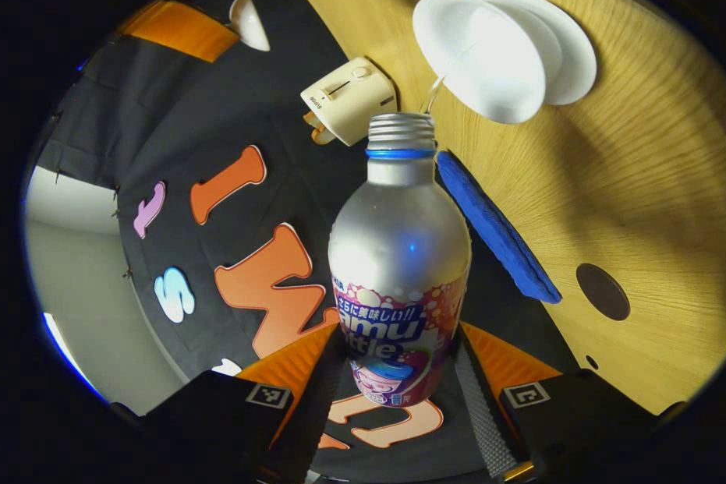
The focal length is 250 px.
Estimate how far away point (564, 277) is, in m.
0.271
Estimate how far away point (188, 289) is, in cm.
56.1
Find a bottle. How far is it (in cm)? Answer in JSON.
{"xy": [399, 238], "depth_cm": 8.4}
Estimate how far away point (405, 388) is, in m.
0.108
